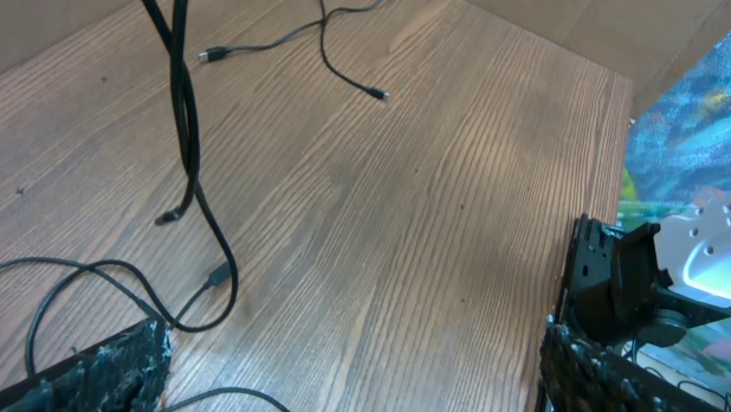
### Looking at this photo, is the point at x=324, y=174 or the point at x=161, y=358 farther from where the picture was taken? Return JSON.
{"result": "point at x=324, y=174"}

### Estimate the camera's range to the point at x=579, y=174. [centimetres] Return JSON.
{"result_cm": 58.8}

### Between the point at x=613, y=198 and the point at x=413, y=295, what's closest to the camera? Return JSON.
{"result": "point at x=413, y=295"}

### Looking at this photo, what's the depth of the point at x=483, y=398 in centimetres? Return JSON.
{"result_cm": 39.5}

